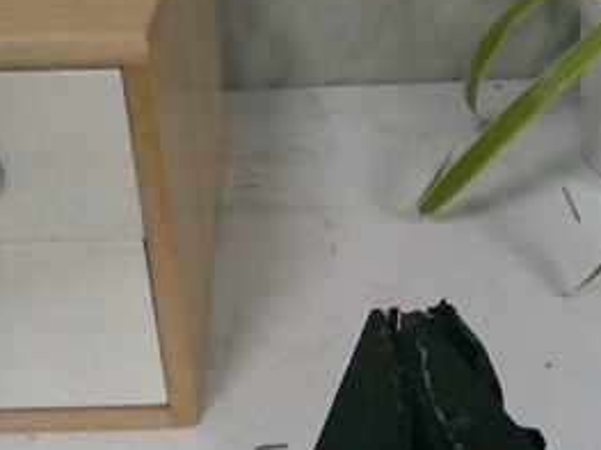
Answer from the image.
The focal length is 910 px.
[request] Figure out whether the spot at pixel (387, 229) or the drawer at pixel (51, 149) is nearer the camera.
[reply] the drawer at pixel (51, 149)
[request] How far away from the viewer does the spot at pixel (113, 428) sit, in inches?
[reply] ~17.6 in
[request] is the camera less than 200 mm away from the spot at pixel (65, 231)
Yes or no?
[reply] no
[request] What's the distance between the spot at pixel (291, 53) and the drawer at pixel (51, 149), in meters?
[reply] ~0.366 m
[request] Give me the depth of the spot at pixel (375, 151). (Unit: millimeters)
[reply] ~639 mm
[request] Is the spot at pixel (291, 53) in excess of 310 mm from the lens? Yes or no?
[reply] yes
